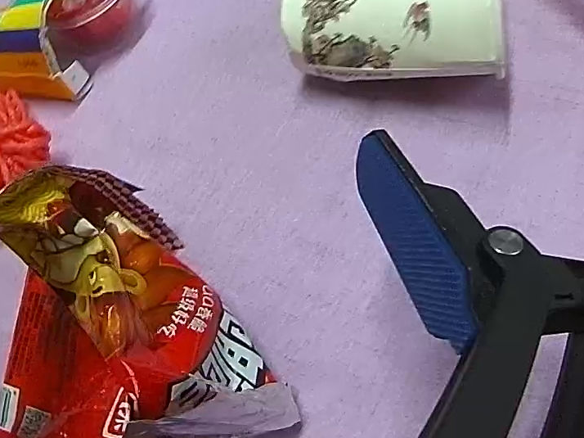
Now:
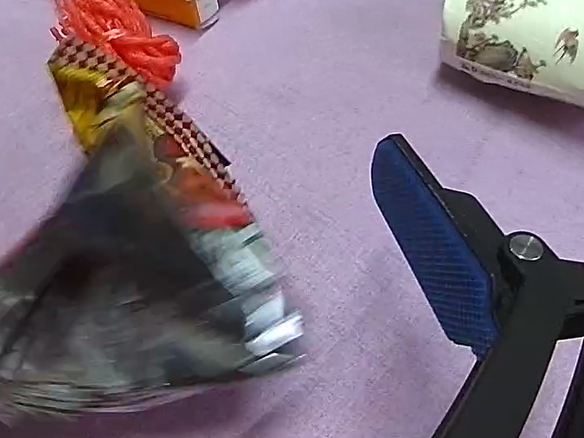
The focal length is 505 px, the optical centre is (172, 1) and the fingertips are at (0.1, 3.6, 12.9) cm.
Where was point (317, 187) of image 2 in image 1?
[196, 232]
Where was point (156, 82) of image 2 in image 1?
[32, 164]
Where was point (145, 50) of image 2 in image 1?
[13, 138]
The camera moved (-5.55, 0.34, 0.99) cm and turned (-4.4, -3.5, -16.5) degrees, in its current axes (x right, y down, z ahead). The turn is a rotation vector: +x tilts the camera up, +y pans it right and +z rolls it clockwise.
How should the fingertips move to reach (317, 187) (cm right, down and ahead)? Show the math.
Match in image 1: (196, 232)
Lens distortion: too large to triangulate
Estimated depth ≈ 16.4 cm
Right of the camera ≈ 5.1 cm
Down from the camera ≈ 6.6 cm
Offset = (right, down, depth) − fingertips = (5.1, 6.6, 16.4) − (0.1, 3.6, 12.9) = (5.0, 3.0, 3.5) cm
Between the fingers? no
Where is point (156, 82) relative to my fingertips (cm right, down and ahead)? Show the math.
Match in image 1: (32, 164)
Lens distortion: too large to triangulate
Estimated depth ≈ 19.6 cm
Right of the camera = (x − centre x) × depth / focal length = (156 − 172) × 19.6 / 505 = -0.6 cm
Down from the camera = (y − centre y) × depth / focal length = (82 − 1) × 19.6 / 505 = 3.1 cm
Offset = (right, down, depth) − fingertips = (-0.6, 3.1, 19.6) − (0.1, 3.6, 12.9) = (-0.7, -0.5, 6.7) cm
Between the fingers? no
